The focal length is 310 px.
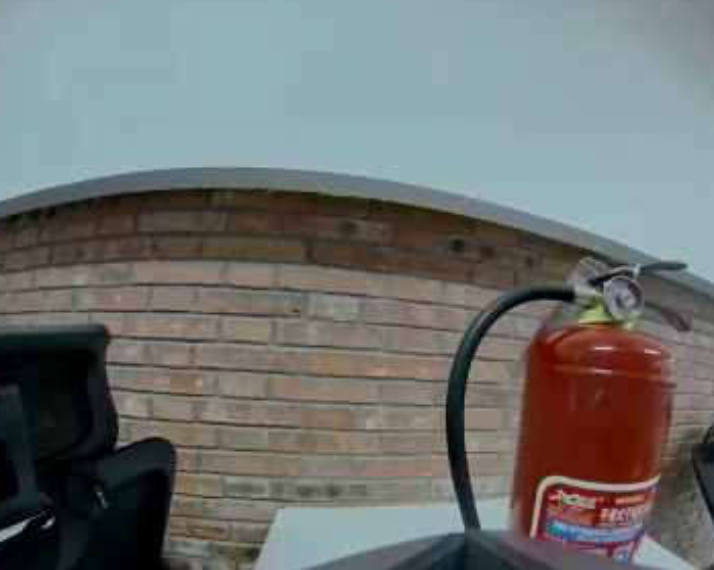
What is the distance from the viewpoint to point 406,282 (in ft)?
2.308

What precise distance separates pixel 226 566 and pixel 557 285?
3.077 ft

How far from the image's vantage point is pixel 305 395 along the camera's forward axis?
66.2 cm

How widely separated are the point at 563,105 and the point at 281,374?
0.907m

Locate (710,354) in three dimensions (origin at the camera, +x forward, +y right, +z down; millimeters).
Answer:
(650, 1289, 156)

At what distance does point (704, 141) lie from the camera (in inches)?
25.72

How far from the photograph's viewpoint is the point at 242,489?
62.6 cm

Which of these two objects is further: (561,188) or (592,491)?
(561,188)

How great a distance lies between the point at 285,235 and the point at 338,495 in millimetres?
594

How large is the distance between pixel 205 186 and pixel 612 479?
31.99 inches

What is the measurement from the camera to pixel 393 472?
621 mm

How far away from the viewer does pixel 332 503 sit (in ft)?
2.006

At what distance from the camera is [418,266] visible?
0.710m

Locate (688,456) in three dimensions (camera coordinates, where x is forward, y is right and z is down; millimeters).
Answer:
(572, 1188, 559)

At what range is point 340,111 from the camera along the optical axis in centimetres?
61.6

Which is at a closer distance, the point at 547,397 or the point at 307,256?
the point at 547,397

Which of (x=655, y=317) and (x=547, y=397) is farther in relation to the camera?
(x=655, y=317)

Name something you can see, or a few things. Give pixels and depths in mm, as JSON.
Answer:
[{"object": "fire extinguisher", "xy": [596, 438], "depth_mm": 142}]
